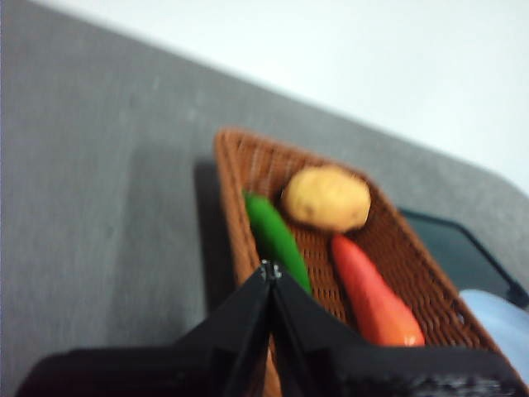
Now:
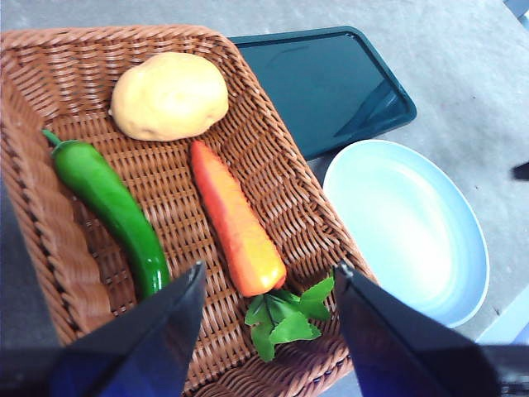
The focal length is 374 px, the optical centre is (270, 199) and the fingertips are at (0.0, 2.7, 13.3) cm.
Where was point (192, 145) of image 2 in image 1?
[333, 236]
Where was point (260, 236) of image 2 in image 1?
[400, 306]
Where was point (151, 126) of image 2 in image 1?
[313, 206]
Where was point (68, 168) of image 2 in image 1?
[251, 207]
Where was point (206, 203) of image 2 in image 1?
[343, 275]
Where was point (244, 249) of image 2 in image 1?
[384, 308]
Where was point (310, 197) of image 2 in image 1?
[445, 294]
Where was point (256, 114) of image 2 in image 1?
[392, 226]
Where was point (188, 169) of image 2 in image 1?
[327, 252]
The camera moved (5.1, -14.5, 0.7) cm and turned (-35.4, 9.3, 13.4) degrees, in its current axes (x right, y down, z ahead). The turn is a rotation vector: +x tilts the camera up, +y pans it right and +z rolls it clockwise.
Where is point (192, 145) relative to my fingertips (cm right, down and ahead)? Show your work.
Same point in image 1: (333, 236)
Lens distortion: small
Without the rotation = (333, 236) rotated by (35.4, -9.3, -13.4) degrees = (252, -23)
Parallax in y = -23 - 145 = -168 px
Pixels from centre = -23 - 199 = -222 px
Depth = (focal length * move down - pixels from centre * move ahead) / parallax = (374 * (-14.5) - (-222) * 0.7) / (-168) = (-5423 - (-155.4)) / (-168) = -5267.6 / (-168) = 31.4 cm
Right of the camera = (x - centre x) * depth / focal length = (192 - 270) * 31.4 / 374 = -6.5 cm
Down from the camera = (y - centre y) * depth / focal length = (145 - 199) * 31.4 / 374 = -4.5 cm
From the fingertips = (right, down, depth) - fingertips = (-6.5, -4.5, 31.4) - (0.0, 2.7, 13.3) = (-6.5, -7.2, 18.1) cm
Between the fingers? no
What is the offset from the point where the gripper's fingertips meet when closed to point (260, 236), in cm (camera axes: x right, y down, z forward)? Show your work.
Same point in image 1: (400, 306)
Lens distortion: small
Without the rotation = (400, 306) rotated by (35.4, -9.3, -13.4) degrees = (331, 42)
Parallax in y = 42 - 236 = -194 px
Pixels from centre = 42 - 199 = -157 px
Depth = (focal length * move down - pixels from centre * move ahead) / parallax = (374 * (-14.5) - (-157) * 0.7) / (-194) = (-5423 - (-109.9)) / (-194) = -5313.1 / (-194) = 27.4 cm
Right of the camera = (x - centre x) * depth / focal length = (260 - 270) * 27.4 / 374 = -0.7 cm
Down from the camera = (y - centre y) * depth / focal length = (236 - 199) * 27.4 / 374 = 2.7 cm
From the fingertips = (right, down, depth) - fingertips = (-0.7, 2.7, 27.4) - (0.0, 2.7, 13.3) = (-0.7, 0.0, 14.1) cm
Between the fingers? no
